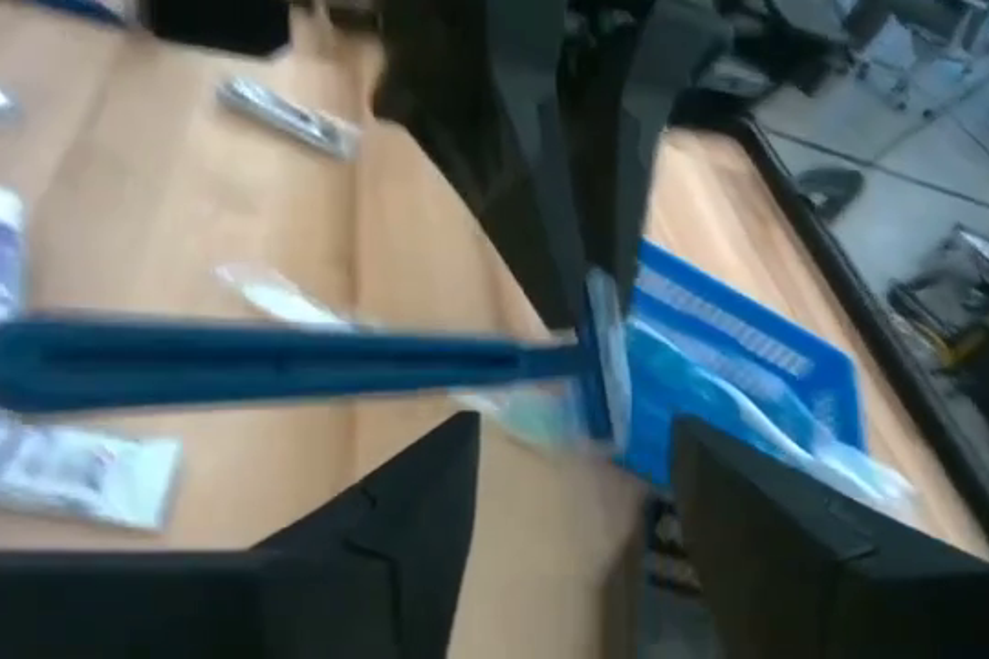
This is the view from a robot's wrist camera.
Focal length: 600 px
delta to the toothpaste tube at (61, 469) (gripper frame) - 162 mm to the left, then 53 mm down, then 67 mm forward
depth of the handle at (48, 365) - 62 mm
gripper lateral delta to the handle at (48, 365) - 61 mm to the left
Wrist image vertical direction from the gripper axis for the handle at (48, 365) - up
